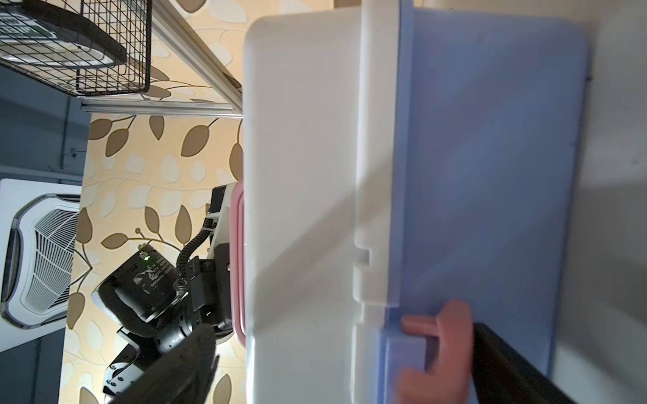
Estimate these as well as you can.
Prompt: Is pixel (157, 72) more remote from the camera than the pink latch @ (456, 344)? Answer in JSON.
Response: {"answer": true}

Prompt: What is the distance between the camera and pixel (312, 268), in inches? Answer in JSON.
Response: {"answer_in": 3.7}

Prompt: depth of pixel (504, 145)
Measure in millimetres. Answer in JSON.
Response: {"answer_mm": 84}

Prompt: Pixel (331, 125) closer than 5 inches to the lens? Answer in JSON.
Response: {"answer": true}

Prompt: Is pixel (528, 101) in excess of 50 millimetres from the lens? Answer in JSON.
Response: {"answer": true}

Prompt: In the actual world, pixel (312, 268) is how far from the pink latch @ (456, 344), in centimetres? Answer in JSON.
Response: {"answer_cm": 5.3}

